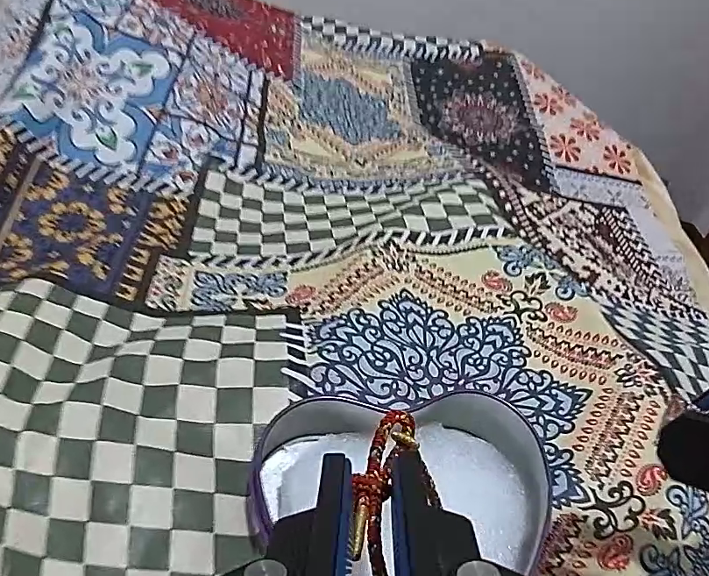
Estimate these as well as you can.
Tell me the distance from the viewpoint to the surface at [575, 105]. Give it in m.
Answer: 0.63 meters
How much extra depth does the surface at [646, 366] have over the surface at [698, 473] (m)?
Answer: 0.13 meters
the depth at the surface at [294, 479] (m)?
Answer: 0.16 meters
